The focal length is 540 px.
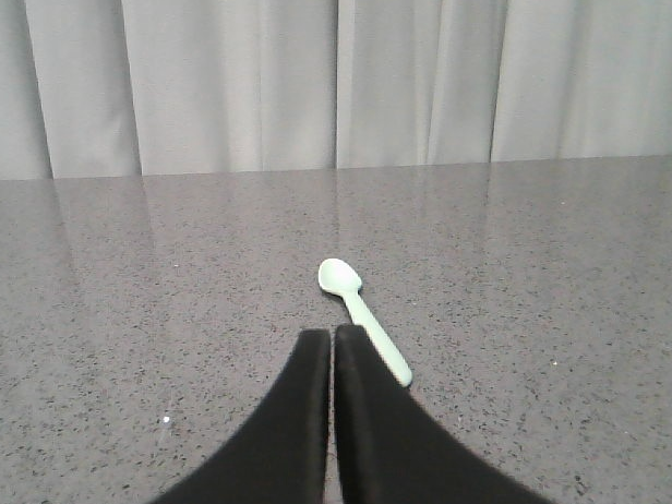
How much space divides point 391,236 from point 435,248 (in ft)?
0.16

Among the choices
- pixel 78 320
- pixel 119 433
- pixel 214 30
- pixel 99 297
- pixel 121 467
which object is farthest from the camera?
pixel 214 30

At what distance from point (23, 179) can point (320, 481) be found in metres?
0.81

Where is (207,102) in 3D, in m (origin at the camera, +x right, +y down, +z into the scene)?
(-0.176, -0.206, 0.738)

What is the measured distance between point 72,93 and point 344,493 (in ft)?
2.42

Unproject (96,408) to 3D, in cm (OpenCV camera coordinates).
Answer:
(-13.2, 8.6, 30.5)

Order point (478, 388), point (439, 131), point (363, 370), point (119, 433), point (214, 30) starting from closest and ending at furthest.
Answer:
point (363, 370)
point (119, 433)
point (478, 388)
point (214, 30)
point (439, 131)

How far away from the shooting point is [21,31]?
676 millimetres

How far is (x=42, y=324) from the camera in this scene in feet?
1.28

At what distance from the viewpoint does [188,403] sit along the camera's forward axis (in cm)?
30.7

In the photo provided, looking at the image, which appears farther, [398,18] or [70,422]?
[398,18]

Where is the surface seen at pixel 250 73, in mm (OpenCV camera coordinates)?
(-116, -241, 727)

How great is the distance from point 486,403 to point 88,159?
0.64 meters

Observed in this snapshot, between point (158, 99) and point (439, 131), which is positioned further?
point (439, 131)

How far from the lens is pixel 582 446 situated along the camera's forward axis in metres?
0.27

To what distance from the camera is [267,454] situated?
0.239 ft

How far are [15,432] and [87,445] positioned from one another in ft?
0.14

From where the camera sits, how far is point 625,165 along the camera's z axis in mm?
765

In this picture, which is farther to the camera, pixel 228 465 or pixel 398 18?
pixel 398 18

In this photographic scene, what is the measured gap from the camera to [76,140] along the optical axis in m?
0.73

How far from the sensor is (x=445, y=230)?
1.797 ft

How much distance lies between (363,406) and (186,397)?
0.25m

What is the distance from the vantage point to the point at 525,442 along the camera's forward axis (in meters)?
0.28
